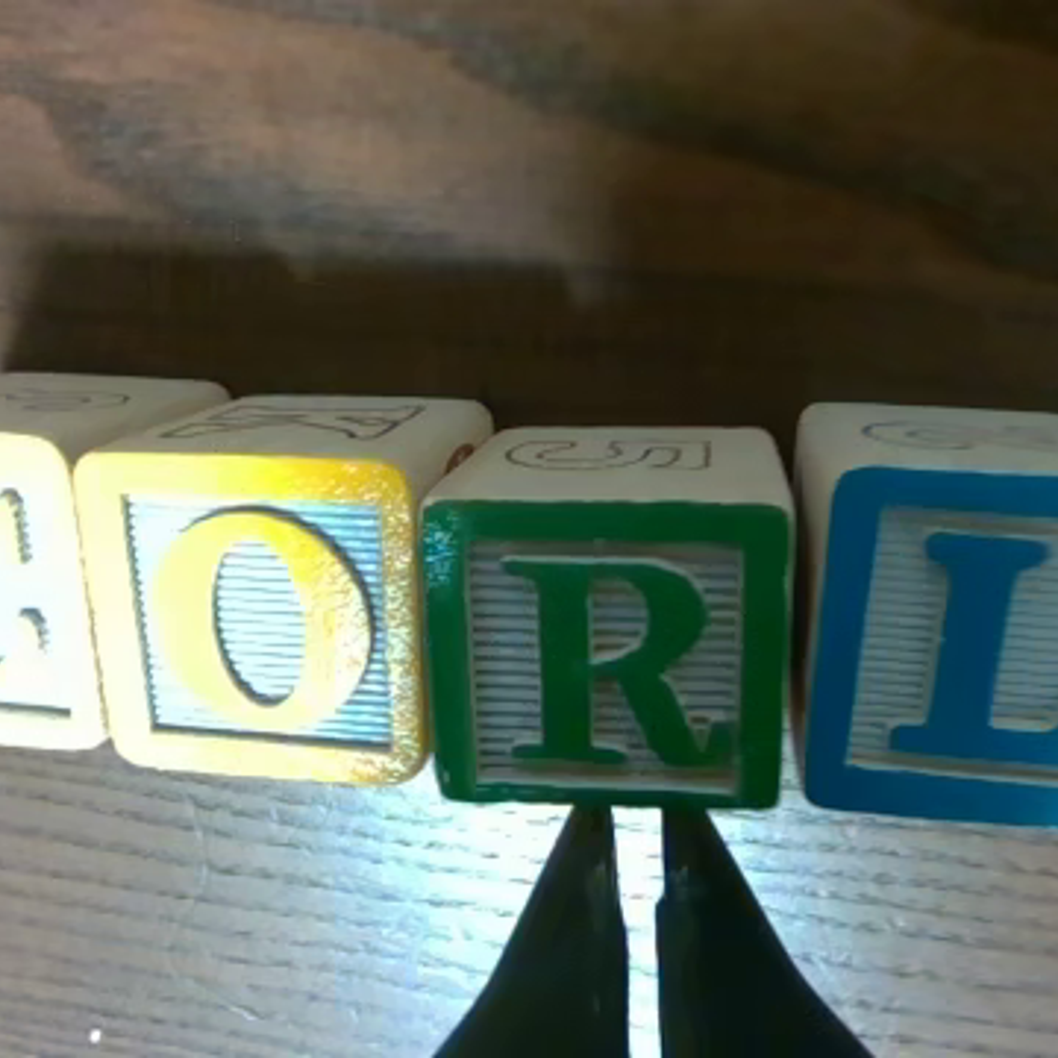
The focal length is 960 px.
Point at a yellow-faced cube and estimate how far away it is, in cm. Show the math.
Position in the image: (254, 501)
Opposite edges: (90, 575), (418, 592)
Size in the image = sqrt((418 - 90)^2 + (592 - 575)^2) = 328 px
True size: about 2.9 cm
Depth = focal length * true size / size in the image = 960 * 2.9 / 328 = 8.5 cm
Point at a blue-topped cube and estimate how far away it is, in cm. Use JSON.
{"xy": [1018, 539], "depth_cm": 7.3}
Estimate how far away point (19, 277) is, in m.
0.11
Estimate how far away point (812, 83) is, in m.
0.09
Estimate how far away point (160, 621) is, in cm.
8.2
